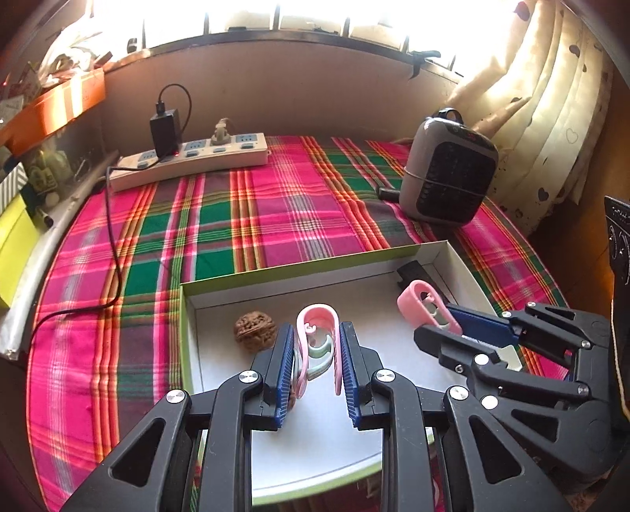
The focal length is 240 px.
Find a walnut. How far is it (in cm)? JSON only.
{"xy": [254, 333], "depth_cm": 14.9}
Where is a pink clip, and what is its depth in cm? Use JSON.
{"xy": [319, 313], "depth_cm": 12.1}
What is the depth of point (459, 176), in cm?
22.8
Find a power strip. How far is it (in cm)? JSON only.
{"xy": [189, 160], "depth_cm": 28.4}
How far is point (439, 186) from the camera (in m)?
0.24
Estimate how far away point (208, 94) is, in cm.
35.9
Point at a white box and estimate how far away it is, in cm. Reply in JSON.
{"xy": [299, 272], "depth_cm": 18.1}
